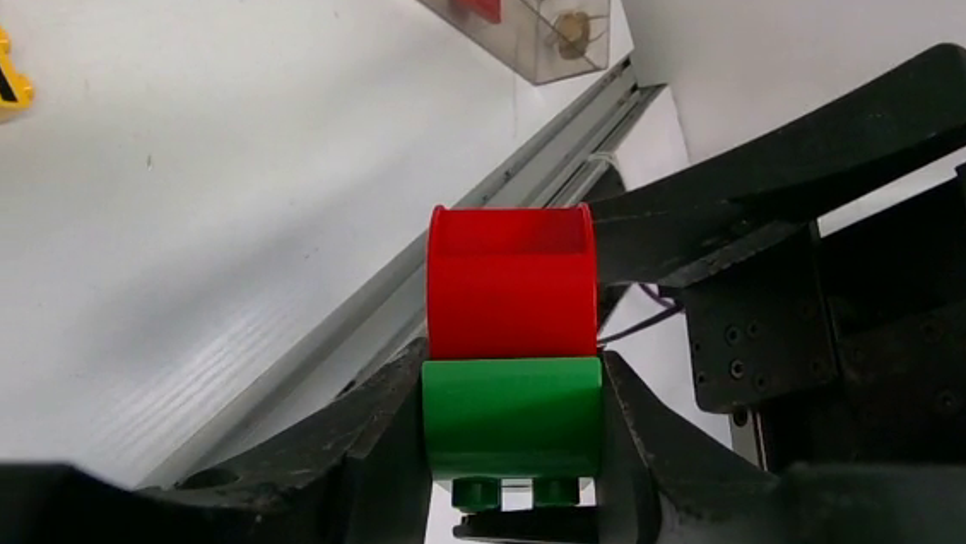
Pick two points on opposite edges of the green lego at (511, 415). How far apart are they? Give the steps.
Actual size: about 2.2 cm
Opposite edges: (510, 360), (514, 478)
Size in pixels = sqrt((514 - 510)^2 + (478 - 360)^2) = 118 px
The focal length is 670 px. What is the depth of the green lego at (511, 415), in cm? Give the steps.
Depth = focal length * actual size / size in pixels = 670 * 2.2 / 118 = 12.5 cm
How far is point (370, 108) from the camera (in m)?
0.40
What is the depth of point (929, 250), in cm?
16.3
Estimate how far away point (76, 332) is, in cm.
25.9
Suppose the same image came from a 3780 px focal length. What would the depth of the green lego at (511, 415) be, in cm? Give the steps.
Depth = focal length * actual size / size in pixels = 3780 * 2.2 / 118 = 70.5 cm
